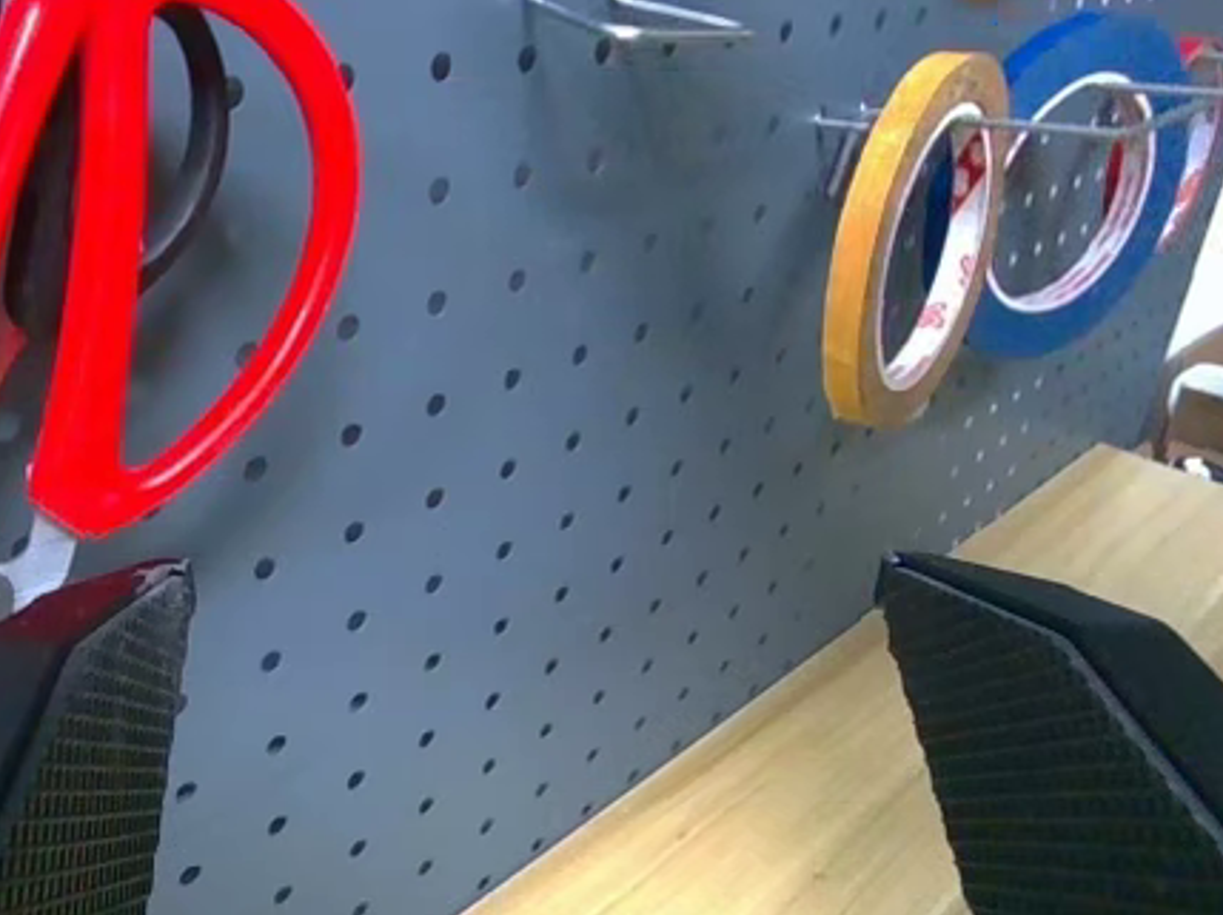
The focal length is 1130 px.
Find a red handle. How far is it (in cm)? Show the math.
Location: (86, 488)
Opposite edges: (76, 230), (342, 264)
Apparent span = √((342 − 76)² + (264 − 230)²) = 268 px
Physical span ≈ 3.7 cm
Distance from the camera = focal length × physical span / apparent span = 1130 × 3.7 / 268 = 15.6 cm
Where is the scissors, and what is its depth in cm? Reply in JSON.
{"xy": [29, 189], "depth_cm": 14.1}
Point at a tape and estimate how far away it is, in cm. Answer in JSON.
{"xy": [947, 89], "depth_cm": 30.4}
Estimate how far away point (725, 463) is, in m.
0.35
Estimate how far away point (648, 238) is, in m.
0.29
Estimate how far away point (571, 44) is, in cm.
24.7
